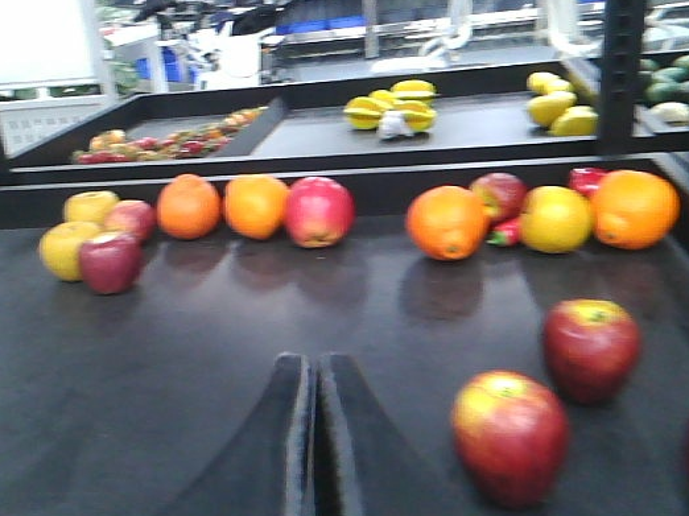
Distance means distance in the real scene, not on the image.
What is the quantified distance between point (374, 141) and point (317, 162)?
1.108 ft

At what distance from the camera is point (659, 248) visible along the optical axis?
80.6 cm

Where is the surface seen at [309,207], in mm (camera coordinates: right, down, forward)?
(-47, -66, 862)

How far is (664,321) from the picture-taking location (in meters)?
0.658

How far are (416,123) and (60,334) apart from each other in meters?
0.899

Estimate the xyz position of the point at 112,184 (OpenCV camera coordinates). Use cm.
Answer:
(-38.1, -12.1, 105.4)

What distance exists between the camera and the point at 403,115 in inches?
54.86

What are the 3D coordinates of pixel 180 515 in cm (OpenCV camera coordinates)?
(-1.7, 2.7, 6.9)

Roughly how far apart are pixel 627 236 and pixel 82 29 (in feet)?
4.797

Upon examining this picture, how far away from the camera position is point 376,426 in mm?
91

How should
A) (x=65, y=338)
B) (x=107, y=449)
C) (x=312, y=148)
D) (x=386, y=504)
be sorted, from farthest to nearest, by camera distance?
(x=312, y=148) → (x=65, y=338) → (x=107, y=449) → (x=386, y=504)

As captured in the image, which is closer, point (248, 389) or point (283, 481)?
point (283, 481)

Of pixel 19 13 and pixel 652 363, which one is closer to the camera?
pixel 652 363

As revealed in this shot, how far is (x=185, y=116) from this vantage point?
6.075 ft

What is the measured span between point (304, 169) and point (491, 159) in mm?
305

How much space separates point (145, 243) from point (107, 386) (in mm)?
387

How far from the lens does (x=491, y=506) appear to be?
0.458 m

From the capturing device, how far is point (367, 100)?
1.495 meters

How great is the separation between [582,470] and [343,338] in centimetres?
26.7

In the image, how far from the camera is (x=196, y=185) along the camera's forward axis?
954 millimetres

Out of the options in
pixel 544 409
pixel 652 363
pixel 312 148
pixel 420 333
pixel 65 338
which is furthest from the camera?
pixel 312 148

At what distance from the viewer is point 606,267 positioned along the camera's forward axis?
2.544 feet

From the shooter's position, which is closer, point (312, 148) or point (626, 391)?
point (626, 391)
